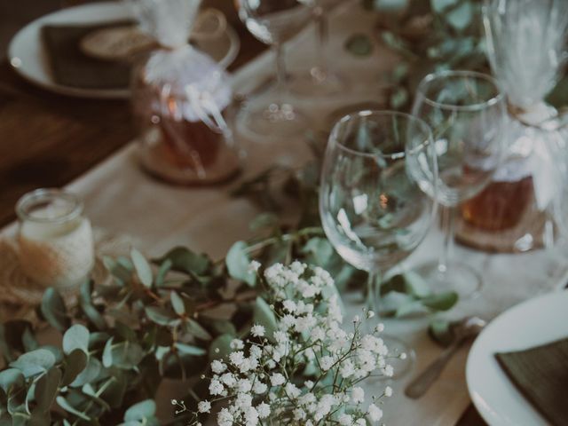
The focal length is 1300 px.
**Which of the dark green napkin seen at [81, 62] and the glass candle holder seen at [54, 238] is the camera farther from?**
the dark green napkin

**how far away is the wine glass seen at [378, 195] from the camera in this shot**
0.89 meters

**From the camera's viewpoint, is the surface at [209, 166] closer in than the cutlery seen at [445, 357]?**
no

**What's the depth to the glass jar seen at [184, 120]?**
1.14 meters

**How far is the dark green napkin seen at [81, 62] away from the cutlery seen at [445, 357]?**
0.51 meters

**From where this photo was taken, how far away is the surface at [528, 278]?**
1.02 meters

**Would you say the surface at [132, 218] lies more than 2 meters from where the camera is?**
no

